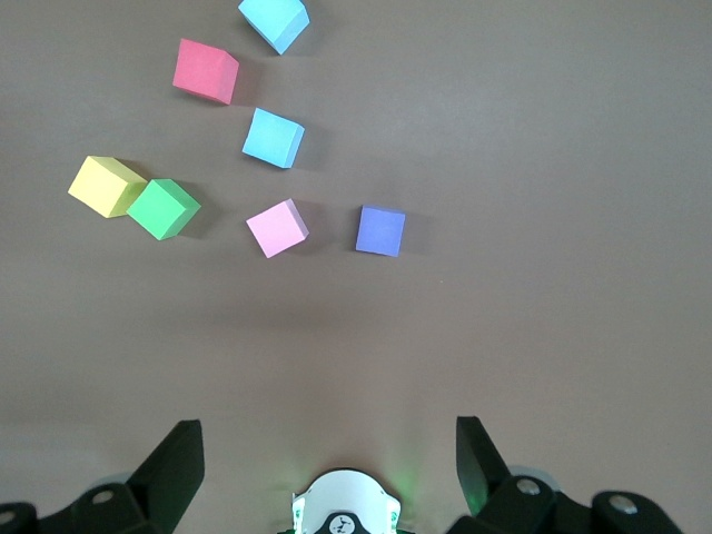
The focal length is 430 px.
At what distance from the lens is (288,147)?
0.573m

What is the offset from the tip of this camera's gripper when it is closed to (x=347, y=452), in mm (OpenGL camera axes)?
(-8, -256, -574)

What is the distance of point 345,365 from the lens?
702 millimetres

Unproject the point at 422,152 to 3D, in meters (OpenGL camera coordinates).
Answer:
(0.093, 0.169, -0.628)

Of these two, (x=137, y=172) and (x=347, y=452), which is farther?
(x=347, y=452)

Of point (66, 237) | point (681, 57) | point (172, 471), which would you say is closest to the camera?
point (172, 471)

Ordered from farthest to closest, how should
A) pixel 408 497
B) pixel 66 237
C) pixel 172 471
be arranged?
1. pixel 408 497
2. pixel 66 237
3. pixel 172 471

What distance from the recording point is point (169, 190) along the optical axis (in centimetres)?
60.1

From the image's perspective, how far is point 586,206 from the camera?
25.15 inches

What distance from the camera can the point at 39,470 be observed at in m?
0.757

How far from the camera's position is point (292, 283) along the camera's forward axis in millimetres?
674

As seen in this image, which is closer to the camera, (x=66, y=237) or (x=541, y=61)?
(x=541, y=61)

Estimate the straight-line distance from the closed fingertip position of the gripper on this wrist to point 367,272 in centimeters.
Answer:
50.8

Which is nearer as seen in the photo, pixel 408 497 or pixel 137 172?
pixel 137 172

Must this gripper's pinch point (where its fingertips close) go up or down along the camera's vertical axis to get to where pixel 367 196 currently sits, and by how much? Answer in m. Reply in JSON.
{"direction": "up", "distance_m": 0.168}

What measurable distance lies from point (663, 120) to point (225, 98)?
2.043ft

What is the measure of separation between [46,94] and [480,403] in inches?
32.11

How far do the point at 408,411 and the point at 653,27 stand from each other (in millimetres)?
667

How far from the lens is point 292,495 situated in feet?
2.489

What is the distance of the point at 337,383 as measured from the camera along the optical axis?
71.0cm

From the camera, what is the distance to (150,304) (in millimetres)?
684

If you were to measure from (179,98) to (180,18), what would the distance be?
106 mm

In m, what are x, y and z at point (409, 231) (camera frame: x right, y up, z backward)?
(0.078, 0.056, -0.653)

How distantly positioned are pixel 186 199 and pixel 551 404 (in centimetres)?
66.2

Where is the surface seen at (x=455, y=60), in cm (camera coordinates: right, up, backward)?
(13.6, 29.2, -59.9)

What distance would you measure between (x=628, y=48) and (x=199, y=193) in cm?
64.5

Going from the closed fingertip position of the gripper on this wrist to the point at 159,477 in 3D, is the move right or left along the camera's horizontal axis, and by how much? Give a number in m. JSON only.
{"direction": "left", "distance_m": 0.043}
